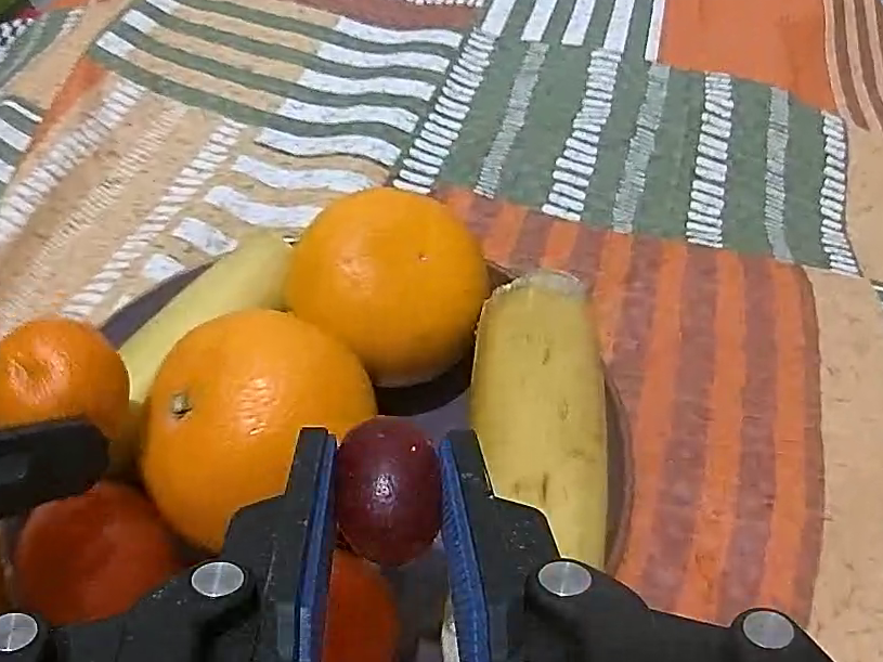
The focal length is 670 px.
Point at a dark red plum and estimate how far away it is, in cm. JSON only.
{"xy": [389, 488], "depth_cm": 10.9}
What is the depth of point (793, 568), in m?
0.15
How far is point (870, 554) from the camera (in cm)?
15.2
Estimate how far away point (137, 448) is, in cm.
16.4
